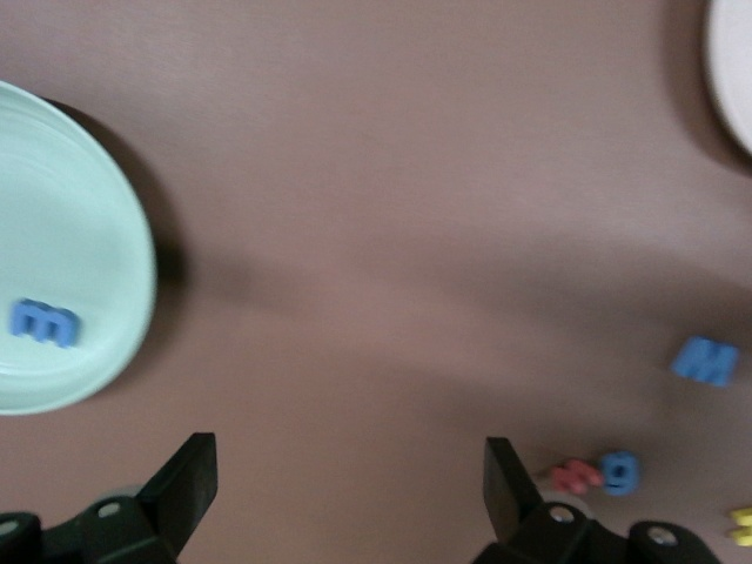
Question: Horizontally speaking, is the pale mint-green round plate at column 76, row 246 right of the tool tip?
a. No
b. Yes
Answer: a

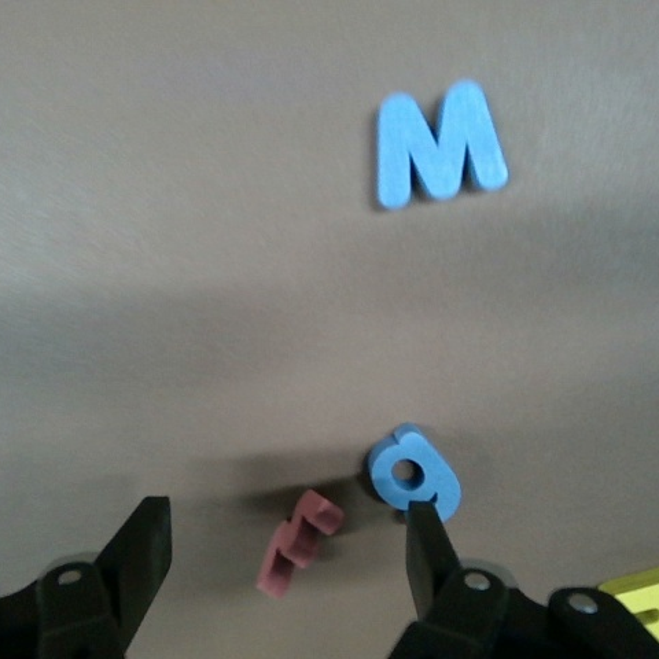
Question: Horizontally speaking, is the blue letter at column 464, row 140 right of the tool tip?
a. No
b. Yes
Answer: b

